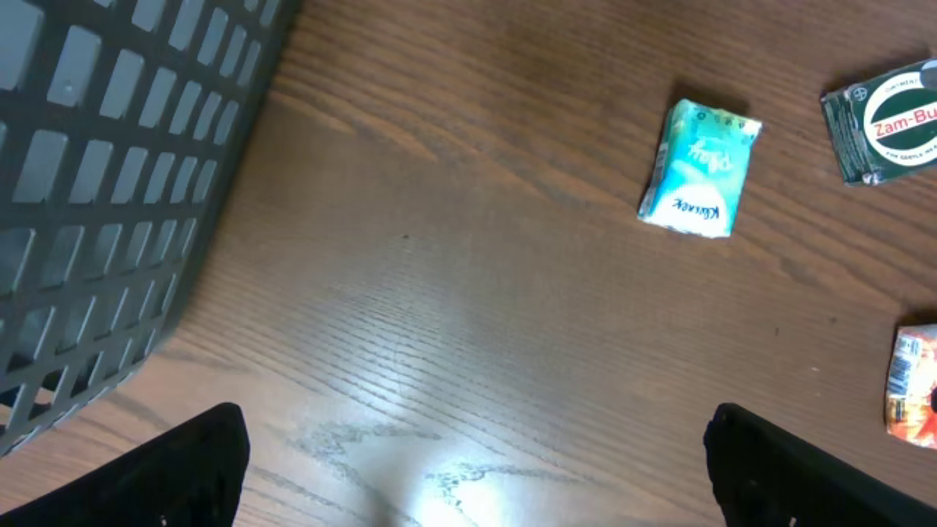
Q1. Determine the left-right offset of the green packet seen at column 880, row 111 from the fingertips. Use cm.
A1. Looks like 24.8 centimetres right.

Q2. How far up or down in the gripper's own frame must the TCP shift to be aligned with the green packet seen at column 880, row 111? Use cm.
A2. You'd move 3.0 centimetres up.

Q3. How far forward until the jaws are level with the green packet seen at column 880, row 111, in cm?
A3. The green packet seen at column 880, row 111: 22.7 centimetres.

